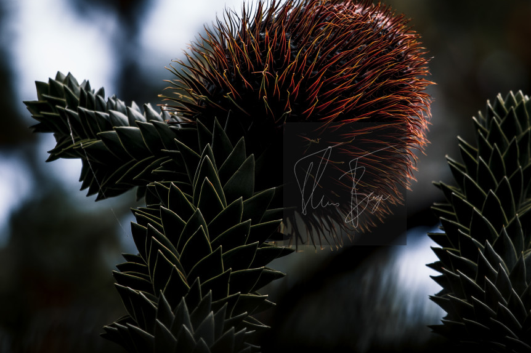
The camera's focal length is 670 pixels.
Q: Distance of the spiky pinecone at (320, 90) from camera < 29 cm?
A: no
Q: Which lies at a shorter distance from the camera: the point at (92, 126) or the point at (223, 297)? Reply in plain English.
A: The nearer one is the point at (223, 297).
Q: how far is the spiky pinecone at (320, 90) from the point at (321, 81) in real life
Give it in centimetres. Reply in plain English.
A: Close to 0.5 cm.
